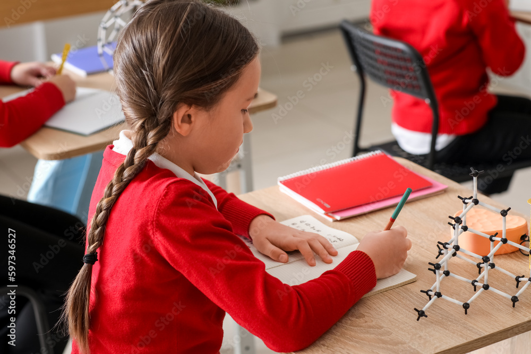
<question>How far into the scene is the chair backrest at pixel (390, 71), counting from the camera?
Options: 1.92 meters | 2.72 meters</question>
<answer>1.92 meters</answer>
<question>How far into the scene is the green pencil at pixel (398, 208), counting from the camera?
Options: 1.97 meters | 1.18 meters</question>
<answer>1.18 meters</answer>
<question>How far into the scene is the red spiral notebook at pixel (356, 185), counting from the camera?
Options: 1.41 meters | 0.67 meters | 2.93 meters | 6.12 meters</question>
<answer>1.41 meters</answer>
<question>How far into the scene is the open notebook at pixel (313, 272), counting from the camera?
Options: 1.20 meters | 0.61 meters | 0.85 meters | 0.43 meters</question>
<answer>1.20 meters</answer>
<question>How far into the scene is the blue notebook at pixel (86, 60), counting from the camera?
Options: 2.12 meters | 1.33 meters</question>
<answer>2.12 meters</answer>
